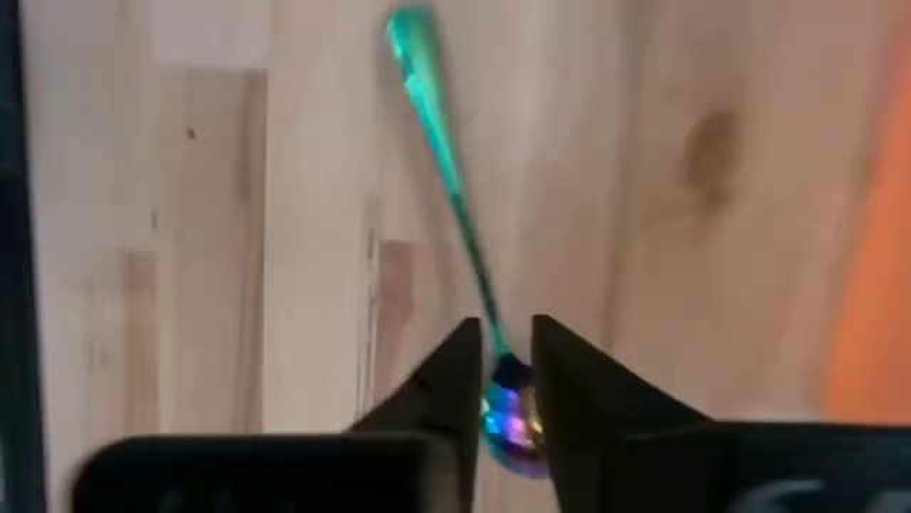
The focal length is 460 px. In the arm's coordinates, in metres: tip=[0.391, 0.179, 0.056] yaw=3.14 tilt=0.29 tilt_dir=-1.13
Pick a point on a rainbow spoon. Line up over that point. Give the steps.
Rainbow spoon: at (514, 435)
Going straight down, the gripper lands at: (514, 294)
Offset right in the image ≈ 0.001 m
Offset up in the image ≈ -0.052 m
Image right, in the arm's axes = (cos(yaw), sin(yaw)) = (cos(3.14), sin(3.14)) = (-1.000, 0.002)
Image up, in the arm's axes = (-sin(yaw), cos(yaw)) = (-0.002, -1.000)
Move = offset right · image right + offset up · image up = 0.001 · (-1.000, 0.002) + (-0.052) · (-0.002, -1.000) = (-0.001, 0.052) m
Target = tip + move = (0.391, 0.179) + (-0.001, 0.052) = (0.390, 0.231) m
Length of the move = √((-0.001)² + 0.052²) = 0.052 m
Lined up before moving (within 0.02 m)? 0.052 ≥ 0.02, so no
